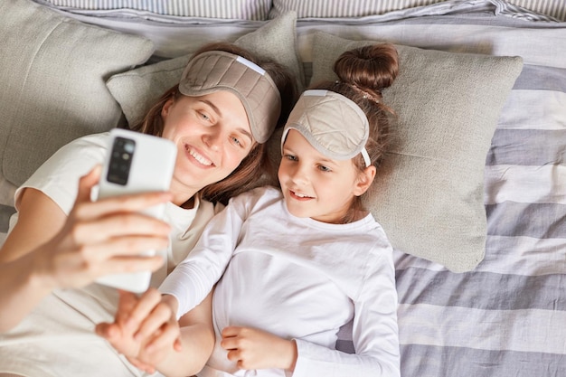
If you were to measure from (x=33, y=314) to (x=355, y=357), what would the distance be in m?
0.72

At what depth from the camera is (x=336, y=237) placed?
1472mm

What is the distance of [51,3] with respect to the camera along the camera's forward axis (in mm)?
1923

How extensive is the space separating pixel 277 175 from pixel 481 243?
0.58m

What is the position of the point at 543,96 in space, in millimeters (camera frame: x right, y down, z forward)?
(745, -263, 1646)

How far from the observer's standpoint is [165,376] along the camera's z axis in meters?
1.33

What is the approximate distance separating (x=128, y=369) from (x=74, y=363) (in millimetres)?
125

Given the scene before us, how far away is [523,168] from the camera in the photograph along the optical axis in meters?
1.62

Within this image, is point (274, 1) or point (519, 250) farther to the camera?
point (274, 1)

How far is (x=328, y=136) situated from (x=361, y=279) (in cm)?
35

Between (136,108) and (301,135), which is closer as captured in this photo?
(301,135)

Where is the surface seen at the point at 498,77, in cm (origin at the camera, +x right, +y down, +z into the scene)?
(57, -29, 152)

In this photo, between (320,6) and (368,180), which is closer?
(368,180)

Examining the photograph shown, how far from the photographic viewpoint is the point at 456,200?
1501 mm

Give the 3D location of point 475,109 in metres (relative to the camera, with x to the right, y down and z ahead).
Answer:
(0.50, -0.21, 1.50)

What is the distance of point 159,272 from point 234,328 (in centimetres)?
27

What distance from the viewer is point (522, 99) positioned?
65.2 inches

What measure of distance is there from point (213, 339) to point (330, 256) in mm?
349

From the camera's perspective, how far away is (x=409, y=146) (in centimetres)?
152

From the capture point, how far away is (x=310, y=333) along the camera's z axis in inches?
54.4

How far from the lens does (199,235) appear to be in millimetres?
1527
